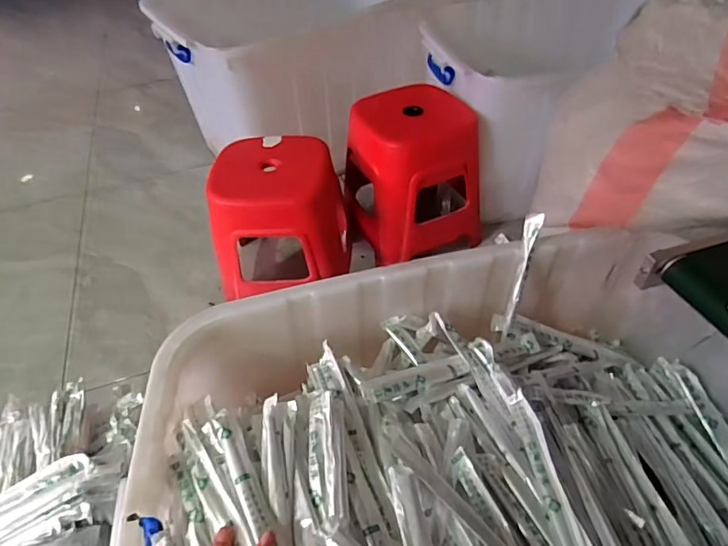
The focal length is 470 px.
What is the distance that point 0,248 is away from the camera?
1.329 metres

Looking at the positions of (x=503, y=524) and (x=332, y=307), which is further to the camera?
(x=332, y=307)

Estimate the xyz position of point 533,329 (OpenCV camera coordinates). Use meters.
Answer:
(0.253, 0.085, 0.705)

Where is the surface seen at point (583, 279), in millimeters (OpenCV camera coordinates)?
(317, 10, 682)

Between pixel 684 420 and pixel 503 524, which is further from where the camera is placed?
pixel 684 420

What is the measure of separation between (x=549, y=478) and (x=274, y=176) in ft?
2.441

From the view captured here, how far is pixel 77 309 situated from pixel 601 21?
164.0cm

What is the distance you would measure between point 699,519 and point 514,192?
2.619ft

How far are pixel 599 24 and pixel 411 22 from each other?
57.4cm

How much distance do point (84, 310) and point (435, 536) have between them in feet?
3.494

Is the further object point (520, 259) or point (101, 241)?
point (101, 241)

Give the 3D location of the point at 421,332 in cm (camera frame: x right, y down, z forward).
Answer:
(8.0, 8.3, 66.4)

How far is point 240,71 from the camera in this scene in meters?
1.129

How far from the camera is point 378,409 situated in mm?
542

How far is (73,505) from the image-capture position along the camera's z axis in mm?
488

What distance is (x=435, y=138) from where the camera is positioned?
101.2 cm

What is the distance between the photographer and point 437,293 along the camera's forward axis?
647mm

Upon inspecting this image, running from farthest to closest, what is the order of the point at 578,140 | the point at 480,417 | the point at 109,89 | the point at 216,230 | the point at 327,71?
the point at 109,89 → the point at 327,71 → the point at 216,230 → the point at 578,140 → the point at 480,417

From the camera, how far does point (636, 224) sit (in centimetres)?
81.7

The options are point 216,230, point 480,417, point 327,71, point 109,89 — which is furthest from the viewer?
point 109,89

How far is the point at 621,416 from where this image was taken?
642 mm

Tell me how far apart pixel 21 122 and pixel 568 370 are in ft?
6.744

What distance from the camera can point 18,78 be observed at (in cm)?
208.9
